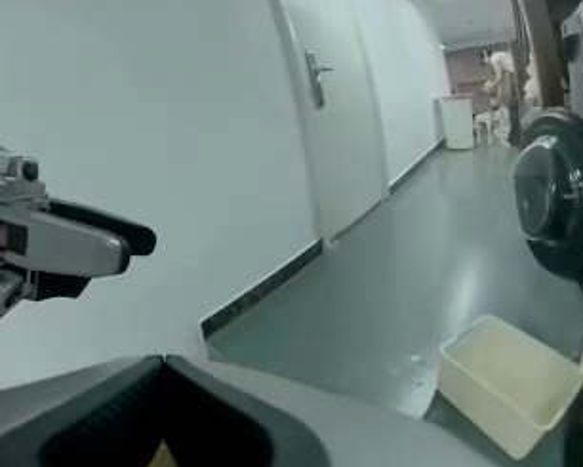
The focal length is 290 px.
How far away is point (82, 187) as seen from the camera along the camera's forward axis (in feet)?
2.263

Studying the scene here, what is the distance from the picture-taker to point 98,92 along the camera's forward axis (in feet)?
2.270

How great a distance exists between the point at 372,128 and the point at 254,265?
1.582 m

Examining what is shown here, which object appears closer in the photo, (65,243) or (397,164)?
(65,243)

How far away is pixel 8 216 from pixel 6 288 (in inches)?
2.54

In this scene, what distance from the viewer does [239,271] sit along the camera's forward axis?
1.285 m

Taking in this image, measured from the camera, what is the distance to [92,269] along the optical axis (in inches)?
5.28

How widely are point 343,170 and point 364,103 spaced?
64.0 centimetres

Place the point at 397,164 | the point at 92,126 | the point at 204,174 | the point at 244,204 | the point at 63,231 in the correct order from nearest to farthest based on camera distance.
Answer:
the point at 63,231, the point at 92,126, the point at 204,174, the point at 244,204, the point at 397,164

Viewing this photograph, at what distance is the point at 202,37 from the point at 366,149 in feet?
5.034

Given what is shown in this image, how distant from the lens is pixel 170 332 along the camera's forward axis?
1.019 meters

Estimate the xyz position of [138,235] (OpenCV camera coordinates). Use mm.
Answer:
(-121, 2, 208)

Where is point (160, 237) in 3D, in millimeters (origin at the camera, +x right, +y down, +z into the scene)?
(-450, 16, 939)

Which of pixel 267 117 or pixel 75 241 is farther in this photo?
pixel 267 117

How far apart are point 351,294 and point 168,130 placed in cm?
107.3

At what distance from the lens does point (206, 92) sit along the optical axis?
104.0 centimetres

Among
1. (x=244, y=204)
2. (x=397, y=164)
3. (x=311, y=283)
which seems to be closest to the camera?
(x=244, y=204)

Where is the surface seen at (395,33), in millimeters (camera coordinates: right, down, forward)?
(1270, -2063, 2895)

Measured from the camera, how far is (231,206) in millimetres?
1203

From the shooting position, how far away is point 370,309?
1.289 meters

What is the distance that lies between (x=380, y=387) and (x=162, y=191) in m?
0.968

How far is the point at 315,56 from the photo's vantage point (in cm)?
165.2

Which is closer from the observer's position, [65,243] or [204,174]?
[65,243]
